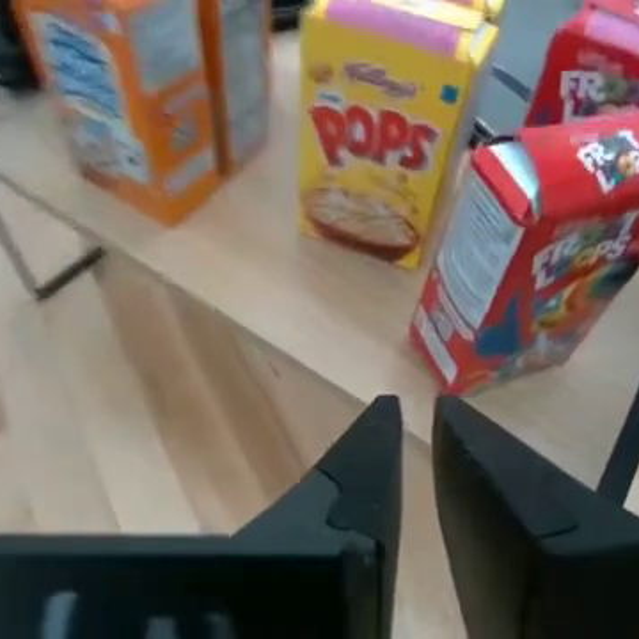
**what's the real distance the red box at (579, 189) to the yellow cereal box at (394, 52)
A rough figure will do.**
9 cm.

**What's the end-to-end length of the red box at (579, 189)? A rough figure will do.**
13 cm.

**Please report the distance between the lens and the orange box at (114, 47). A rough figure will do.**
23 cm.

